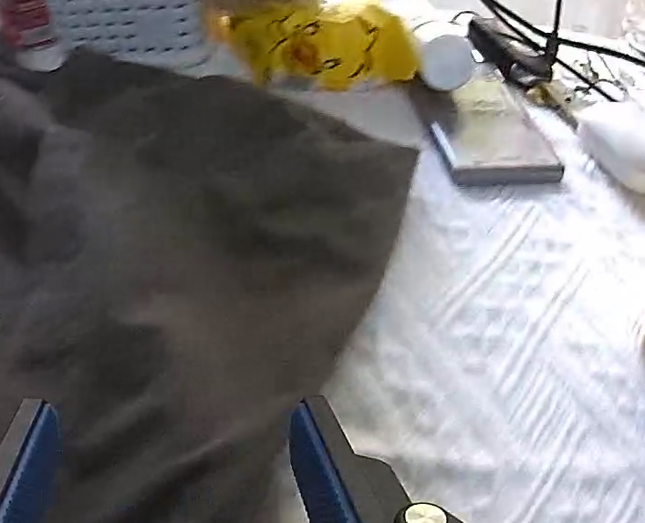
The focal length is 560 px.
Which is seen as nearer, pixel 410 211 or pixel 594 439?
pixel 594 439

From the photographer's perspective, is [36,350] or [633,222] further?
[633,222]

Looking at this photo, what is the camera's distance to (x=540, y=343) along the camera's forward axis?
20.0 cm

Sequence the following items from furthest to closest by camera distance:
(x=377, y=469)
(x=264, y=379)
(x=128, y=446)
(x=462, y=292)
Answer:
1. (x=462, y=292)
2. (x=264, y=379)
3. (x=128, y=446)
4. (x=377, y=469)

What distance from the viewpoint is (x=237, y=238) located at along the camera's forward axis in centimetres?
21.1

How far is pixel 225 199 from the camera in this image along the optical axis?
0.222 metres

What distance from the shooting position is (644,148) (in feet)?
0.844

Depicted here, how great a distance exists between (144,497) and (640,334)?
0.641ft

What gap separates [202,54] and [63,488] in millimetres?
256

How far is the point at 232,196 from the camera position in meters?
0.223

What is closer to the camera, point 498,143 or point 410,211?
point 410,211

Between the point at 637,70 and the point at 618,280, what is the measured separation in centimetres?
19.3

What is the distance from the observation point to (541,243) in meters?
0.234

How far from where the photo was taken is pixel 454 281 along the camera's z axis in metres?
0.217

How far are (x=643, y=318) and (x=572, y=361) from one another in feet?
0.154

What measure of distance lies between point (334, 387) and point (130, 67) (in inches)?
7.78

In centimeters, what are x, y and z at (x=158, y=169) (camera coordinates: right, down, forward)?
(-6.9, -3.9, 22.8)

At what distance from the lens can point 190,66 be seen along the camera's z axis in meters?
0.314

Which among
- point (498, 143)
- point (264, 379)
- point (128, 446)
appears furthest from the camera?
point (498, 143)

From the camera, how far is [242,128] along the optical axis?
240 mm

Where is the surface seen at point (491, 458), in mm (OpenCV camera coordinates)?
(57, 62, 170)

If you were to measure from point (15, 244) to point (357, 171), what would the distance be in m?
0.145

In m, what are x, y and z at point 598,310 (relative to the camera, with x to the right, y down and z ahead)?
(0.116, 0.019, 0.212)
